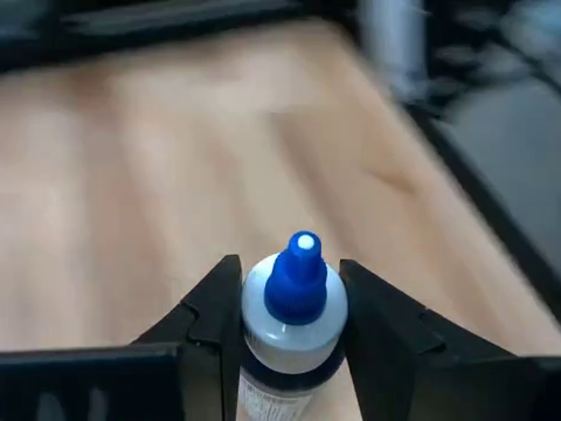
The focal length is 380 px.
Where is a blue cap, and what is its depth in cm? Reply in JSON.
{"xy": [298, 278], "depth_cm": 7.9}
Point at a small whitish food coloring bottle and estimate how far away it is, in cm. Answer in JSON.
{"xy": [292, 316], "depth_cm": 8.5}
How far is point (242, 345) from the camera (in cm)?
6.7
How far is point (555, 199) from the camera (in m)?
1.168
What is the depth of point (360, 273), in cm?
9.6
